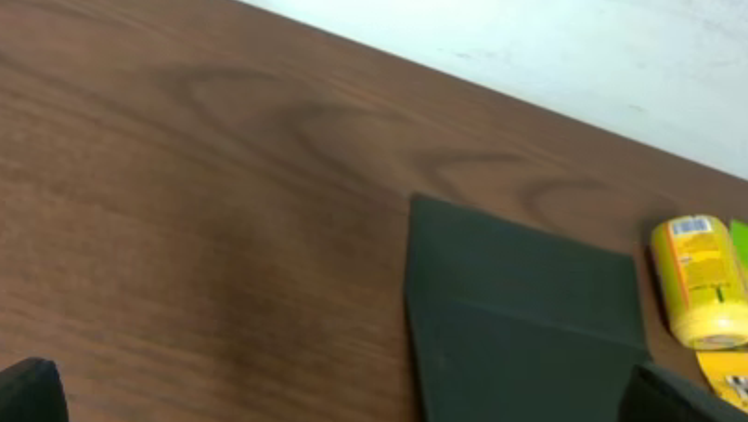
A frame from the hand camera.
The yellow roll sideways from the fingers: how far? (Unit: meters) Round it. right by 0.27 m
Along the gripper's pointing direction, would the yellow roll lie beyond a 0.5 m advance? no
